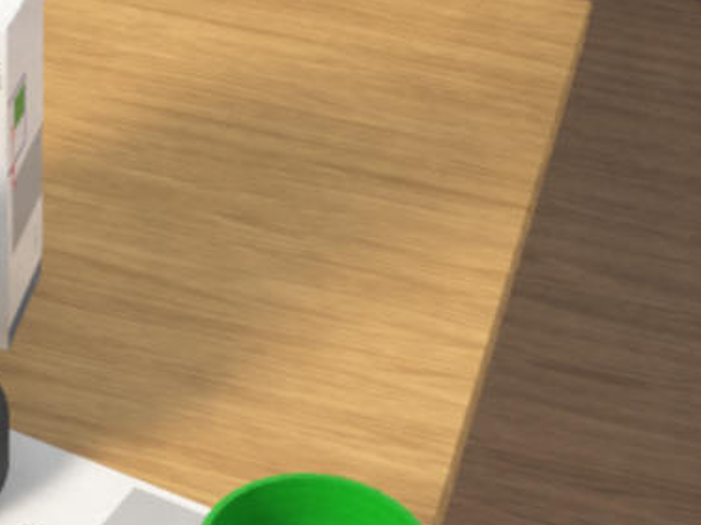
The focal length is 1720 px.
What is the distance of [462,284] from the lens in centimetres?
90.6

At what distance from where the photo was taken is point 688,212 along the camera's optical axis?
2.367m

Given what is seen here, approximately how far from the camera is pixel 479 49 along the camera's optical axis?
44.68 inches

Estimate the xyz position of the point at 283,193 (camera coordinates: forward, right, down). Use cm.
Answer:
(96.2, -3.8, -3.9)

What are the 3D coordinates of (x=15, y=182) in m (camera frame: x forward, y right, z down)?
(0.782, -0.153, -0.037)

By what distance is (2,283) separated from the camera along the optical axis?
0.796 meters

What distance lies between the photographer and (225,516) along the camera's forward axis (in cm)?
63.7

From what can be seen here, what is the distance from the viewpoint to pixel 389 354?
849 mm

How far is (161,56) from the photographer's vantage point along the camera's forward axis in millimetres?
1081

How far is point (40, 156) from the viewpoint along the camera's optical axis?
0.829m

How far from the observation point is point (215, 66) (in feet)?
3.537
